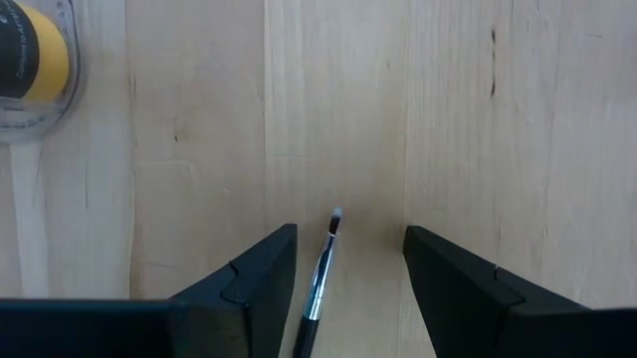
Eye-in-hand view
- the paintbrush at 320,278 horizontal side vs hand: left
